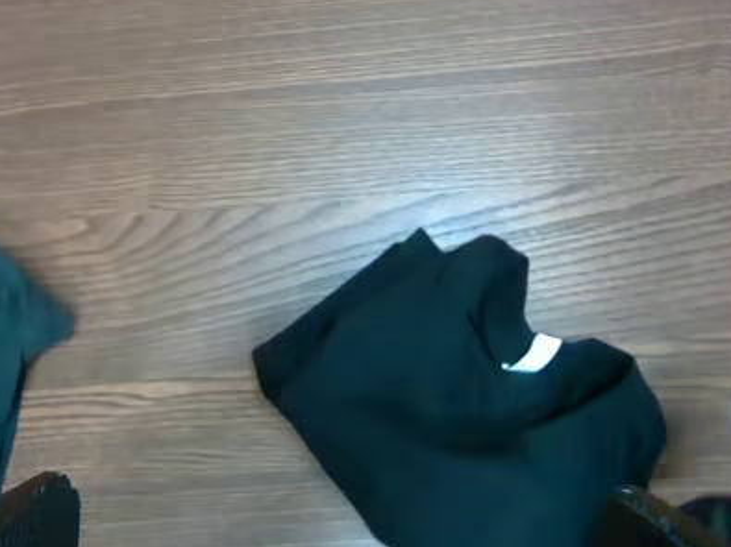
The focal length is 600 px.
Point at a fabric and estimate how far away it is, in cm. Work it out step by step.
Position in the image: (474, 449)
Edges: (371, 527), (606, 345)
Span in the image = sqrt((606 - 371)^2 + (527 - 345)^2) = 297 px
Actual span ≈ 21.0 cm
Depth = focal length * actual span / span in the image = 600 * 21.0 / 297 = 42.4 cm
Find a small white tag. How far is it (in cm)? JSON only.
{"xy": [545, 348], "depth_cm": 43.0}
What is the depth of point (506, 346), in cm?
42.3
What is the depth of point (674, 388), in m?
0.434
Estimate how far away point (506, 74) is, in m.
0.457
